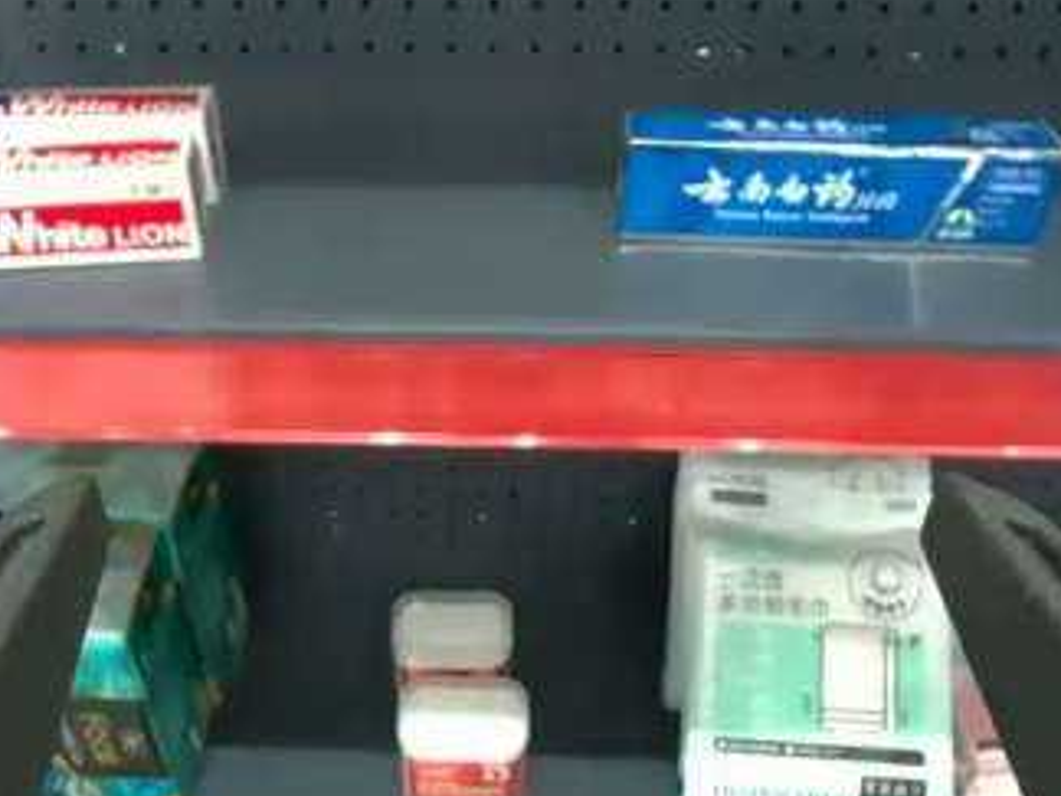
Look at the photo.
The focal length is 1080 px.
Input: Tell me how long the shelved blue boxes seen at x=846, y=185 is, end to end. Tell me briefly.
Output: Looks like 18.0 centimeters.
Input: Can you estimate how wide the shelved blue boxes seen at x=846, y=185 actually is? Answer in a sentence.
Output: I'd put it at 5.4 centimeters.
